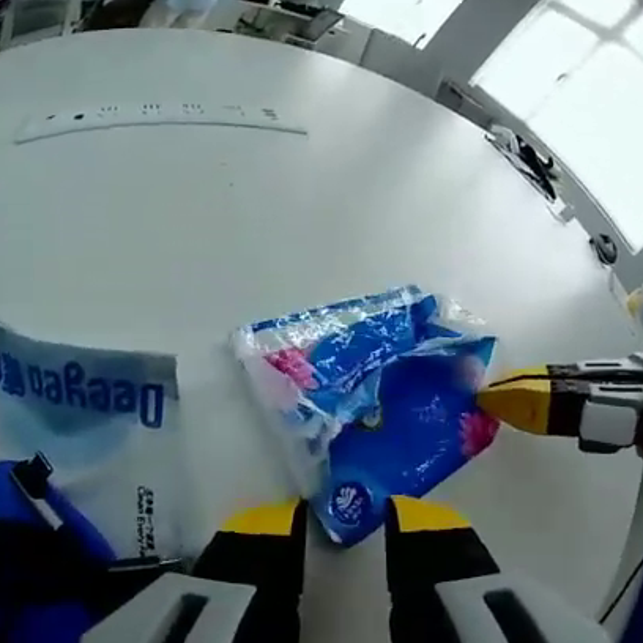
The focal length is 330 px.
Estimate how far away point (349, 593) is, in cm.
11.5
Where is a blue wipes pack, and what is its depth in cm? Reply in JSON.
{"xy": [364, 383], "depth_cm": 15.2}
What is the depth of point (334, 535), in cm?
12.1
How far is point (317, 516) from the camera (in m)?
0.126
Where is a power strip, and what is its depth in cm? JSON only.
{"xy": [112, 115], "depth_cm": 17.9}
